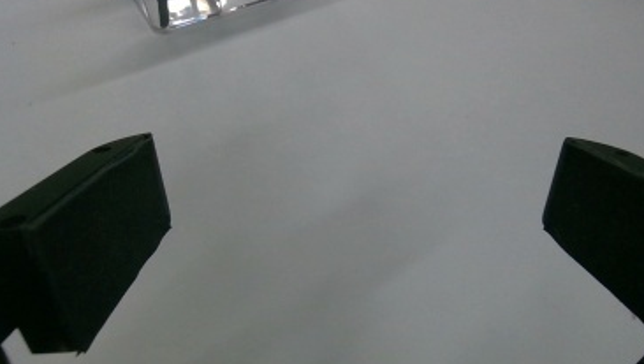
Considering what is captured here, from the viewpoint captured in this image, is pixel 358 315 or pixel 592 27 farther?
pixel 592 27

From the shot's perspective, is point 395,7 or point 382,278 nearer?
point 382,278

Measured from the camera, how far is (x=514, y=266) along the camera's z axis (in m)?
0.185

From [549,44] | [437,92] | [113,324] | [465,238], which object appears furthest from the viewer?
[549,44]

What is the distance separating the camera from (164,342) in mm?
155

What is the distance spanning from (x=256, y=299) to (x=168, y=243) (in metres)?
0.048

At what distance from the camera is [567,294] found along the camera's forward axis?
0.180m

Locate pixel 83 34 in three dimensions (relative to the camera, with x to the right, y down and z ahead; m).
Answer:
(-0.144, -0.090, 0.235)

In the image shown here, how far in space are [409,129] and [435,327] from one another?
0.363 ft

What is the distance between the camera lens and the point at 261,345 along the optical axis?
0.158m

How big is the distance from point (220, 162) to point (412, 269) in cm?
11.0

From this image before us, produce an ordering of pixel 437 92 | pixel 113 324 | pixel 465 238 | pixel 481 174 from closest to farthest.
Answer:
1. pixel 113 324
2. pixel 465 238
3. pixel 481 174
4. pixel 437 92

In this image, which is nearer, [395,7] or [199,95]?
[199,95]

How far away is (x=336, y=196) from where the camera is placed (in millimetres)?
196

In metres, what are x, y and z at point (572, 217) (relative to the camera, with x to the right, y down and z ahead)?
(0.054, 0.008, 0.080)

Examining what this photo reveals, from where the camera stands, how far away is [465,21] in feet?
0.917

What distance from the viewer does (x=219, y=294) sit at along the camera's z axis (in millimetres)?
166

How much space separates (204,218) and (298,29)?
0.480 ft

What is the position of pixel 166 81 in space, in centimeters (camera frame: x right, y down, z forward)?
(-9.0, -5.8, 22.3)

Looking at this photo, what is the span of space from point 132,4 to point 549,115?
0.917 ft

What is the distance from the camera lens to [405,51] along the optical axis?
0.256 meters

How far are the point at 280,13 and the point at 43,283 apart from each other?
0.804 ft

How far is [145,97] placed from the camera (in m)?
0.216
